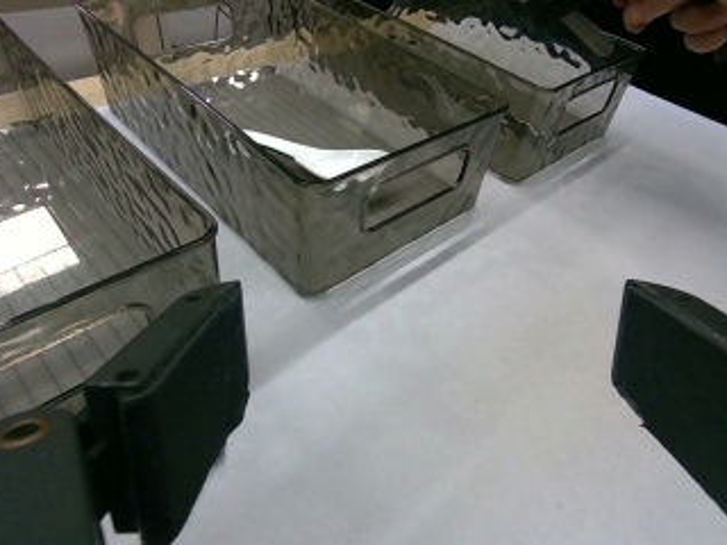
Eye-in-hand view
Question: Of point (351, 260) and point (241, 94), which one is farther from the camera? Reply in plain English.
Answer: I'd go with point (241, 94).

Question: Give me the range from the camera to point (139, 491). Reply in plain English.
Answer: That's 6.7 cm.

Question: Looking at this photo, what's the depth of point (78, 307)? Reply in plain English.
Answer: 16.5 cm.

